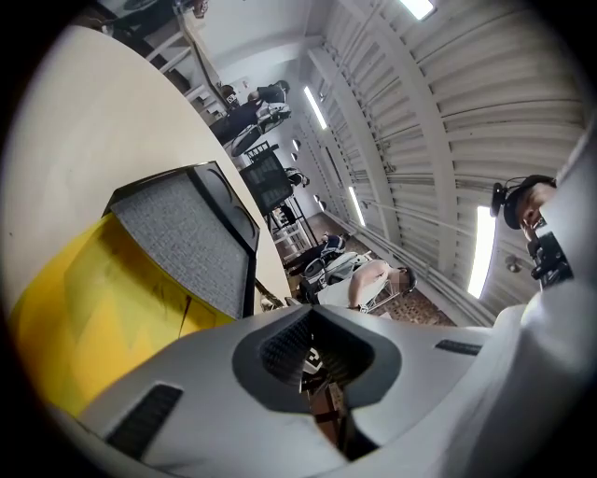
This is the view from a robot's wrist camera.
the surface at 300,158 depth value (m): 4.46
camera range to the surface at 344,107 (m): 2.13
true distance the surface at 431,199 to the surface at 221,320 (m): 2.77
